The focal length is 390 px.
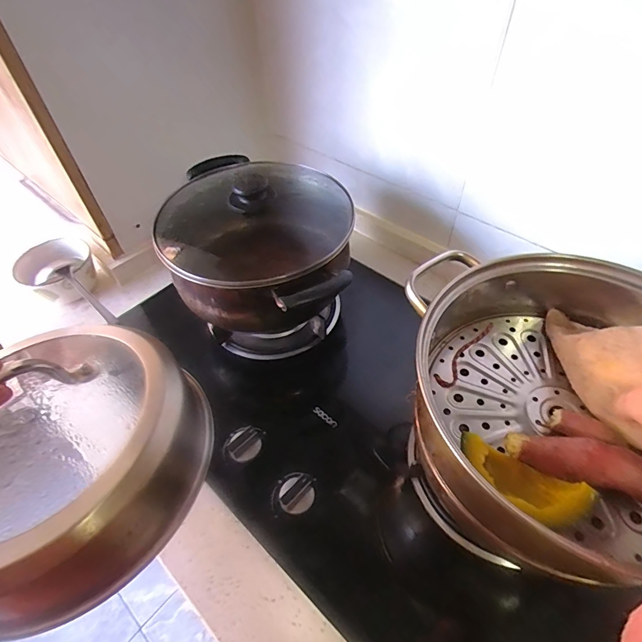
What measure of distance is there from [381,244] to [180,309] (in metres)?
0.367

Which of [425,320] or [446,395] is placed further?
[446,395]

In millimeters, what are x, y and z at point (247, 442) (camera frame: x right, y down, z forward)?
(-88, 146, 471)

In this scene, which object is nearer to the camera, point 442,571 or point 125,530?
point 125,530

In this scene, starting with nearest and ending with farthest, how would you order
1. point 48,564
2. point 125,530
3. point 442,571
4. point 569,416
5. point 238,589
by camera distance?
point 48,564, point 125,530, point 569,416, point 238,589, point 442,571

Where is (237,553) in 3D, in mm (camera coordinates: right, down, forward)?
(-91, 252, 427)

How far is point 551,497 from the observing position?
0.293 metres

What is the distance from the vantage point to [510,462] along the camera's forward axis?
310mm

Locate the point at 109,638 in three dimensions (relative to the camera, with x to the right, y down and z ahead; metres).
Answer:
(-0.514, 0.773, 0.958)

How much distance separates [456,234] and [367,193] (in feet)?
0.638

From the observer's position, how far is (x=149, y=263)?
676mm

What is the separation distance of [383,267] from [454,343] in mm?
356

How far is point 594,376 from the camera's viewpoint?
1.110 ft

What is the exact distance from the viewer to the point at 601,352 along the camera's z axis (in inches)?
13.24

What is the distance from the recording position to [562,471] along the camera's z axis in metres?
0.301

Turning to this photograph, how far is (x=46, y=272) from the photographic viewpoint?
1.893 ft

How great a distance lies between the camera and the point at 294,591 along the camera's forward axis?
15.78 inches

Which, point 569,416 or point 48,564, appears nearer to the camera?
point 48,564

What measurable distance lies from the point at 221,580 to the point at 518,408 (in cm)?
34.6

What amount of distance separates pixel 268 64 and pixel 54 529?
0.841 metres

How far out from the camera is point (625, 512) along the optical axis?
0.307m

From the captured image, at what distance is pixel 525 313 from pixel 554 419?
12.8 cm

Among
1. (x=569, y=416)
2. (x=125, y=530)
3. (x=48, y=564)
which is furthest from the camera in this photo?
(x=569, y=416)
